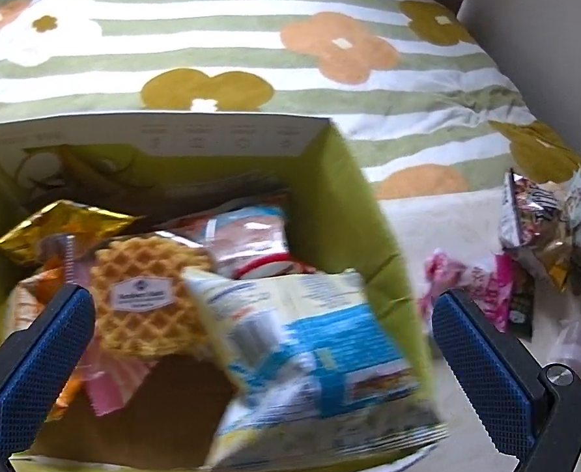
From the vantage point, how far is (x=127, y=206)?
335 millimetres

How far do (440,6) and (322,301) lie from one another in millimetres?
1310

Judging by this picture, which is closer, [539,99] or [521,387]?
[521,387]

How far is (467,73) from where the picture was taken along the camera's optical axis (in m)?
0.92

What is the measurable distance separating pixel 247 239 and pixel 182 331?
7.8 centimetres

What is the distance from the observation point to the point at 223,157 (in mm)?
314

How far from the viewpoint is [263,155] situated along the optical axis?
1.050ft

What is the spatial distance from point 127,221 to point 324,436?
0.20 metres

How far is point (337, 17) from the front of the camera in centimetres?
94.4

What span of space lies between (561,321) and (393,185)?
0.36 metres

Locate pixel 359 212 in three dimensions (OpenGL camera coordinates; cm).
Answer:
(4.9, 1.6, -27.9)

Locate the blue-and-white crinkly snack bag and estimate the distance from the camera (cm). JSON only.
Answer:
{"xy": [317, 362], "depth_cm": 17.3}

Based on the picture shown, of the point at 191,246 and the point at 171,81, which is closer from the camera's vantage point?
the point at 191,246

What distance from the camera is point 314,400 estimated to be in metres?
0.17

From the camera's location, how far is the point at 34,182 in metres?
0.29

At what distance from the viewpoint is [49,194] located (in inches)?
12.10

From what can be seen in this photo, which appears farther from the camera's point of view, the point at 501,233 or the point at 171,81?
the point at 171,81

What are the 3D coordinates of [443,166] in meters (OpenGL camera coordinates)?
(0.286, 0.121, -0.700)
